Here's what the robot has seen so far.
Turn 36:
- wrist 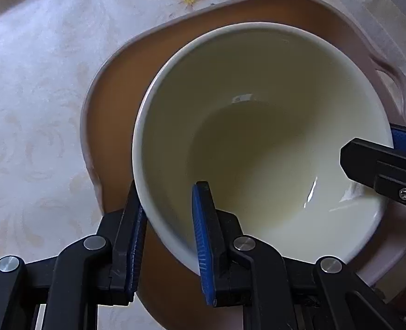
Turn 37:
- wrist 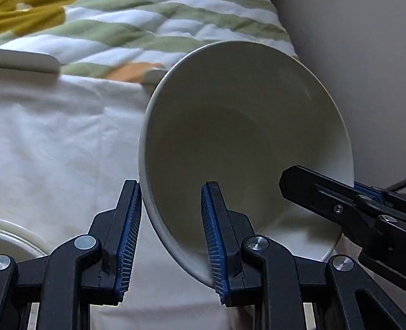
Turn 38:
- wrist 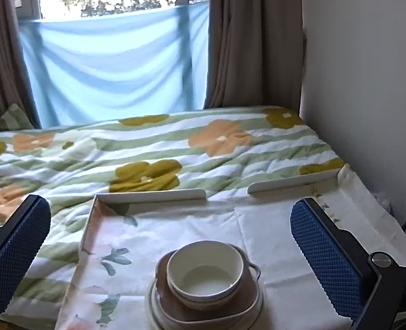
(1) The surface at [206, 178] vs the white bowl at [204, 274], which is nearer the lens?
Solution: In this photo, of the surface at [206, 178] and the white bowl at [204, 274], the one closer to the camera is the white bowl at [204, 274].
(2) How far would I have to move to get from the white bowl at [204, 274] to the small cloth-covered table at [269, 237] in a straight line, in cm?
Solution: Measured in 3D, the distance from the white bowl at [204, 274] to the small cloth-covered table at [269, 237] is 19.6 cm.
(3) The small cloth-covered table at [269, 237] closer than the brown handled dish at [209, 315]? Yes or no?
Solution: No.
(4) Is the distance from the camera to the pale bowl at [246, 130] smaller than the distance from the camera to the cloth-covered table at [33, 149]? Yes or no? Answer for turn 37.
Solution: Yes.
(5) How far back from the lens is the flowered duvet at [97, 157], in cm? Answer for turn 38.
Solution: The estimated depth of the flowered duvet at [97, 157] from the camera is 114.1 cm.
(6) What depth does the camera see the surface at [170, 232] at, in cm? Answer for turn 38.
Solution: From the lens, the surface at [170, 232] is about 57.8 cm away.
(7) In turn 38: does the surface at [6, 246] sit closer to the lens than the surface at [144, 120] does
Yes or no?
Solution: Yes.
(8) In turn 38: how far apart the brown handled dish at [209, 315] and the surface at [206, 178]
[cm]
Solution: Measured point to point, the brown handled dish at [209, 315] and the surface at [206, 178] are 67.1 cm apart.
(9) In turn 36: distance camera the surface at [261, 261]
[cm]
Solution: The scene depth at the surface at [261, 261] is 7.2 cm.
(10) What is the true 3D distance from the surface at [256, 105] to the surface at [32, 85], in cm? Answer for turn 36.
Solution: The surface at [32, 85] lies at a distance from the surface at [256, 105] of about 14.4 cm.
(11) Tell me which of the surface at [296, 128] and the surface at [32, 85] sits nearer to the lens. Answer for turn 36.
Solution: Looking at the surface at [296, 128] and the surface at [32, 85], the camera sits closer to the surface at [296, 128].
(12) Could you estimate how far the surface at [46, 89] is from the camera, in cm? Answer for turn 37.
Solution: The z-distance from the camera to the surface at [46, 89] is 27.0 cm.
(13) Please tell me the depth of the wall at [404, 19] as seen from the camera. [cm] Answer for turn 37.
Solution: The wall at [404, 19] sits 51.4 cm from the camera.
